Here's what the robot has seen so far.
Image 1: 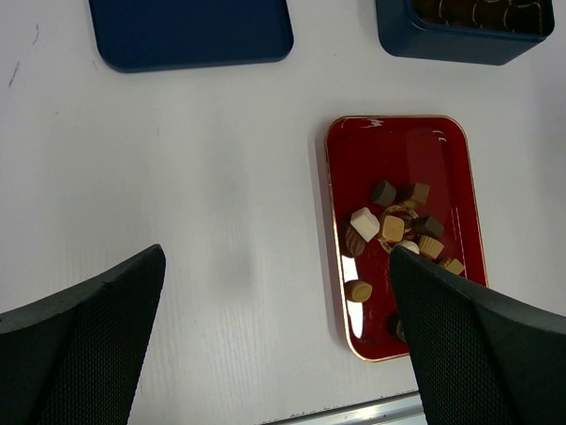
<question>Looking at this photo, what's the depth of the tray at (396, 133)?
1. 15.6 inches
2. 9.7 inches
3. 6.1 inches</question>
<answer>1</answer>
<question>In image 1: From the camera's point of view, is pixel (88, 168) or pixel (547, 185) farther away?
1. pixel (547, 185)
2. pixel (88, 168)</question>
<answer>1</answer>
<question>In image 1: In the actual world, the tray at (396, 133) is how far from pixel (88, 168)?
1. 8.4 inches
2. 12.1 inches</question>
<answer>2</answer>
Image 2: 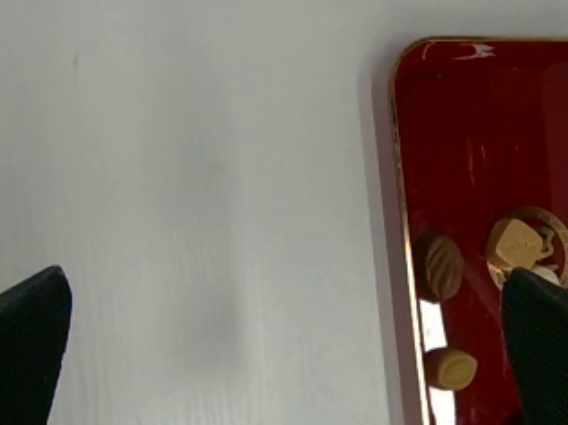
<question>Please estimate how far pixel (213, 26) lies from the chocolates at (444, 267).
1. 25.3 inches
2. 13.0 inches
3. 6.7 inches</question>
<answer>3</answer>
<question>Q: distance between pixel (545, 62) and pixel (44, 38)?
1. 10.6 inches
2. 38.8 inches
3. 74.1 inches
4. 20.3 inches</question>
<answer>1</answer>
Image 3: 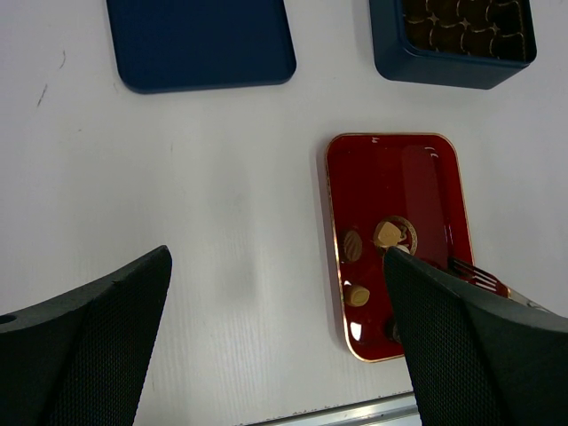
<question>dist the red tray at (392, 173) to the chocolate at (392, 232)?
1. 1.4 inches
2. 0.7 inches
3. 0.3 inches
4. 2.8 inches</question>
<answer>4</answer>
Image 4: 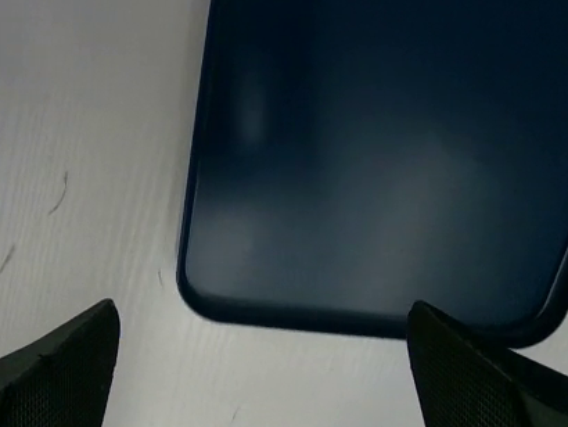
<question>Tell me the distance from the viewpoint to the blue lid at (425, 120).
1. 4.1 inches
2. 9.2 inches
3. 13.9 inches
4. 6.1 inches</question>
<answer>2</answer>
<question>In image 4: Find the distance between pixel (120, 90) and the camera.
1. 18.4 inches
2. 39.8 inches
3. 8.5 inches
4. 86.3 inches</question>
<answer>3</answer>
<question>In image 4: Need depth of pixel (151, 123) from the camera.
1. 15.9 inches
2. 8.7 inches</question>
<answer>2</answer>
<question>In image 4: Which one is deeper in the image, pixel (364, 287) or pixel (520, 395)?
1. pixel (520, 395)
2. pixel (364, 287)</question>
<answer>2</answer>
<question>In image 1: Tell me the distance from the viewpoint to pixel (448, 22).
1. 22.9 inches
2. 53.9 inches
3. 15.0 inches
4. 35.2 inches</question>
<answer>3</answer>
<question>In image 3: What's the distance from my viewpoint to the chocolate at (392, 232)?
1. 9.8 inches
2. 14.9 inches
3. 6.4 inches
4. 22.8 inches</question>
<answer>2</answer>
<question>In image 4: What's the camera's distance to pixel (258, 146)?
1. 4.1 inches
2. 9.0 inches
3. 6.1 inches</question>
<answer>2</answer>
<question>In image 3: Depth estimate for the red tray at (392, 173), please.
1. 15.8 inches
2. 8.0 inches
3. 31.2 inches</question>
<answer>1</answer>
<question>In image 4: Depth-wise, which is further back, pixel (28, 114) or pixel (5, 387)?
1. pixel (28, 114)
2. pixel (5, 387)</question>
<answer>1</answer>
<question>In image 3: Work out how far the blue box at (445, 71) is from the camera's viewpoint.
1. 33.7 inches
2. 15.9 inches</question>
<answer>2</answer>
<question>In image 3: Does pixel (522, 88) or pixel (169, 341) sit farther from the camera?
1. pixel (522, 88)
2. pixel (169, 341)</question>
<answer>1</answer>
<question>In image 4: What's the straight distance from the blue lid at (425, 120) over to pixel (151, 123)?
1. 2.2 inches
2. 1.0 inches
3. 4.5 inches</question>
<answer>3</answer>
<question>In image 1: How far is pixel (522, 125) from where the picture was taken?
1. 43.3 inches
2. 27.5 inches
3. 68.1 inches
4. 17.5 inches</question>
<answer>4</answer>
